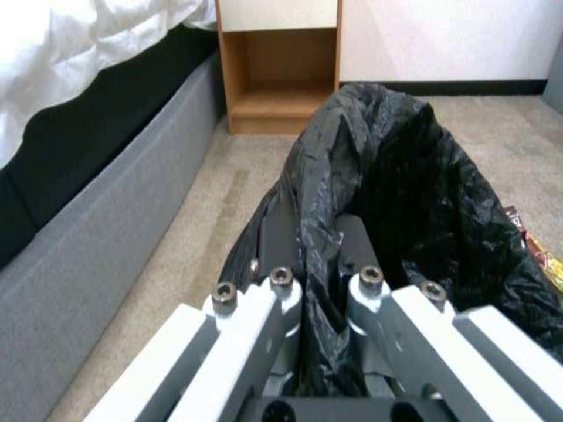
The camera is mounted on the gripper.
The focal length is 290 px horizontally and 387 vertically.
Relative to the camera, the spot at pixel (514, 84) sits at a depth of 115.1 centimetres.
The offset in depth of the spot at pixel (219, 191) relative to the spot at pixel (163, 32) is 17.2 centimetres.
The range from the camera to the spot at pixel (182, 43) is 86.3 centimetres.
The distance from the camera to the spot at pixel (21, 82) is 33.4 centimetres.
The direct distance between the spot at pixel (434, 25) and the spot at pixel (219, 191) works out to 96.0 centimetres.
Relative to the camera, the spot at pixel (434, 25) sits at a depth of 110.1 centimetres.
